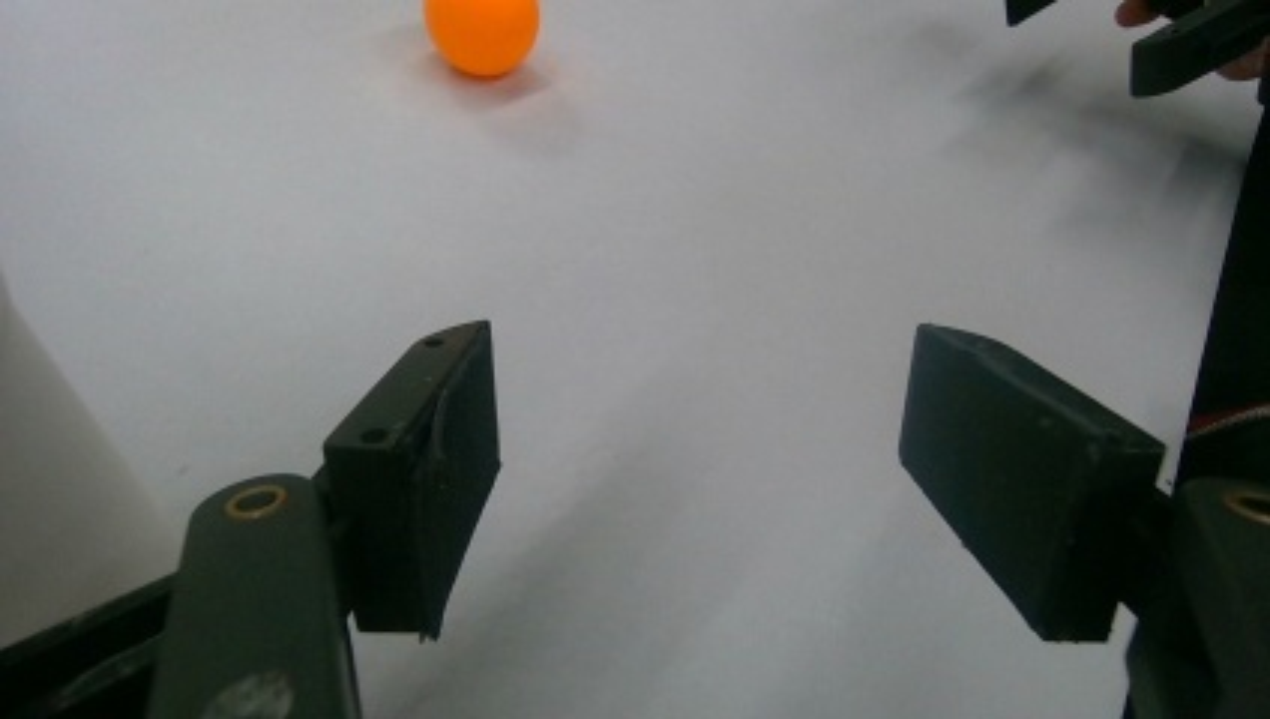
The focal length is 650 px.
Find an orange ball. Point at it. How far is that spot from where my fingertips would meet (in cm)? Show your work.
Where the fingertips would meet: at (693, 371), depth ≈ 11.2 cm
Orange ball: at (483, 31), depth ≈ 22.0 cm
Forward = object depth - fingertip depth = 22.0 - 11.2 = 10.8 cm
Right of the fingertips ≈ -6.1 cm
Down from the fingertips ≈ -11.4 cm
Straight-line distance = √(forward² + right² + down²) = √(10.8² + (-6.1)² + (-11.4)²) = 16.8 cm
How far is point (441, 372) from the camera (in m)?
0.084
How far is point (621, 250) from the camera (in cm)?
20.6
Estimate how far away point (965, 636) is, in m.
0.151
